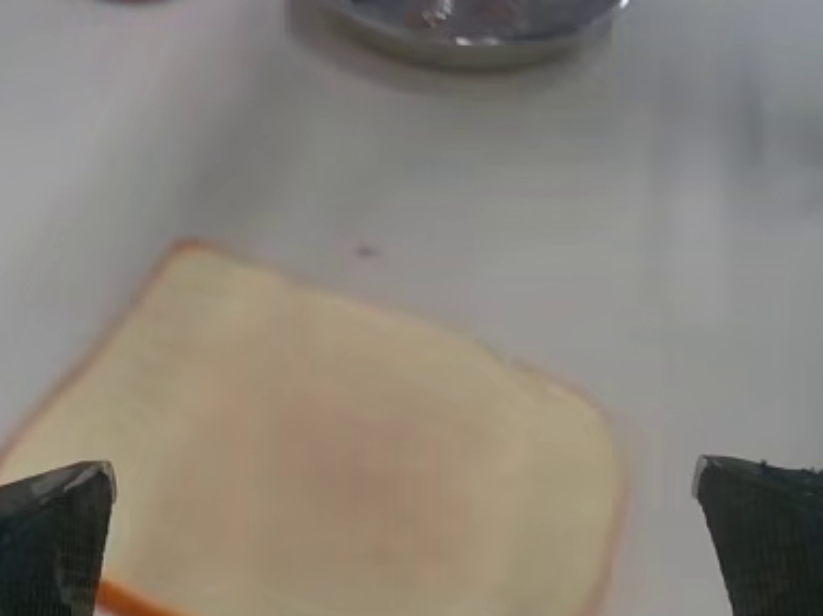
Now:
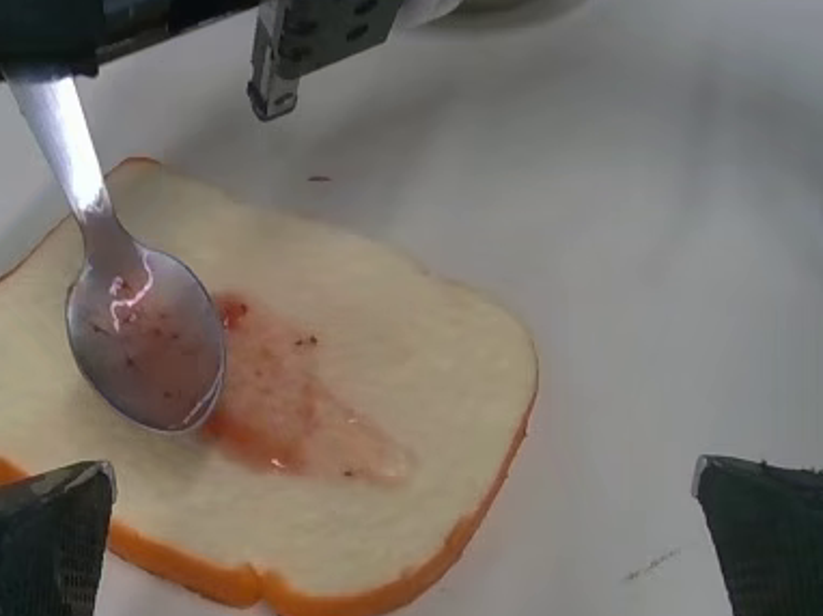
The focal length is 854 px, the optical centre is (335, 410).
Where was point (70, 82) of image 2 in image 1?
moved
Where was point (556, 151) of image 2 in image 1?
[605, 223]
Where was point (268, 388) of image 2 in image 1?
[360, 489]
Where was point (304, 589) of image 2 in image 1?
out of view
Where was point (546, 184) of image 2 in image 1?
[599, 257]
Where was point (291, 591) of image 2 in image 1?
out of view
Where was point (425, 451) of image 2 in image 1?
[524, 549]
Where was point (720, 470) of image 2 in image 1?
on the gripper
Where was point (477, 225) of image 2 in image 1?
[538, 303]
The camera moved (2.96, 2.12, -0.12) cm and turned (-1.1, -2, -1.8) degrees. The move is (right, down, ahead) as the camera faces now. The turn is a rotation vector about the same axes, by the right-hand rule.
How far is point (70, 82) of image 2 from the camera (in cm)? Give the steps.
Same point in image 1: it moved, so can't triangulate
Estimated depth ≈ 17.8 cm
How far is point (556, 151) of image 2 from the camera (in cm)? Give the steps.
Same point in image 1: (605, 223)
Lens distortion: small
Without the rotation = (605, 223) rotated by (1.1, 2, 1.8) degrees = (646, 213)
Parallax in x = 646 − 556 = 90 px
Pixels from centre = 646 − 335 = 311 px
Depth = (focal length × move right − pixels from centre × move ahead) ÷ parallax = (854 × 2.96 − 311 × (-0.12)) ÷ 90 = (2527.84 − (-37.32)) ÷ 90 = 2565.16 ÷ 90 = 28.5 cm
